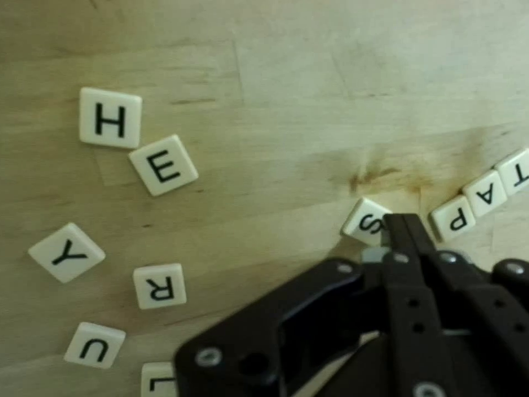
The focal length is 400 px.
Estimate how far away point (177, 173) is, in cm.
15.4
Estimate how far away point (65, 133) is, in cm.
14.3
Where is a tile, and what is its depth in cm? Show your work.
Position in the image: (66, 252)
Edge pixels: (44, 268), (90, 238)
Span in the image = sqrt((90 - 44)**2 + (268 - 238)**2) = 55 px
Real span ~ 2.0 cm
Distance = focal length * real span / span in the image = 400 * 2.0 / 55 = 14.5 cm
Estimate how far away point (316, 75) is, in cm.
15.8
